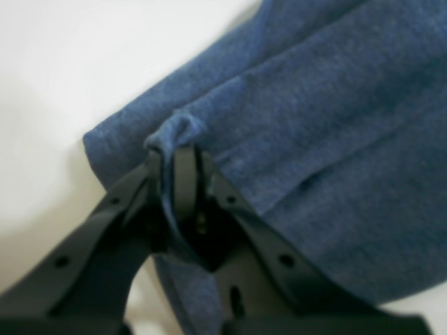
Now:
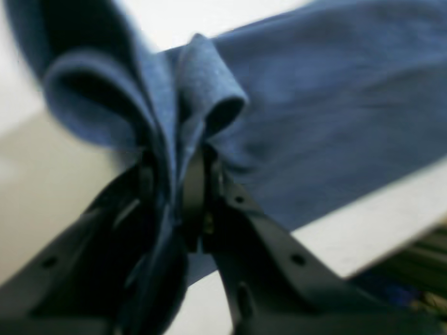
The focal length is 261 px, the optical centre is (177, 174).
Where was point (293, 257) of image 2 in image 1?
on the gripper
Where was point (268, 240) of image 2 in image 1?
on the gripper
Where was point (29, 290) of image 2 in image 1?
on the gripper
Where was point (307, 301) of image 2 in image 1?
on the gripper
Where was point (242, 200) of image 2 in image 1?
on the gripper
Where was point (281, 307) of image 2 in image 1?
on the gripper
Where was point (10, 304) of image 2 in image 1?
on the gripper
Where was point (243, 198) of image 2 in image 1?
on the gripper
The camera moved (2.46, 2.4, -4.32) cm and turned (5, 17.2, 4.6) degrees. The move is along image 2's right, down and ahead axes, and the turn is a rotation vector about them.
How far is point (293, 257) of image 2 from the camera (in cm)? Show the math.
Match in image 1: it moves with the camera, so can't triangulate
Depth ≈ 6.2 cm
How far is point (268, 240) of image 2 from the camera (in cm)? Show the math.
Match in image 1: it moves with the camera, so can't triangulate
Depth ≈ 6.6 cm
